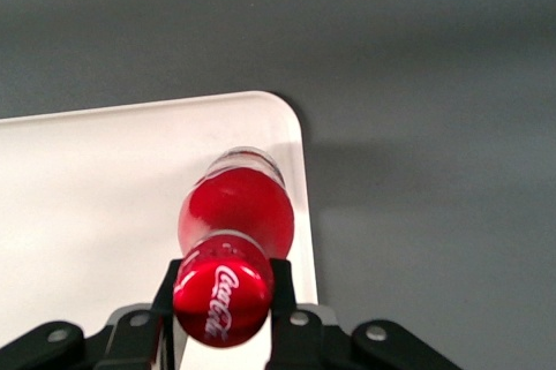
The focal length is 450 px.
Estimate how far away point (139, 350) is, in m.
0.097
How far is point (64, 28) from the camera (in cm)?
35.0
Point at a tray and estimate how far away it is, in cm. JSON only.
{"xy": [20, 224], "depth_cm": 37.0}
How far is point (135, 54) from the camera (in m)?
0.348
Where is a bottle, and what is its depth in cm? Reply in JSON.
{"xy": [217, 270], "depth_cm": 12.2}
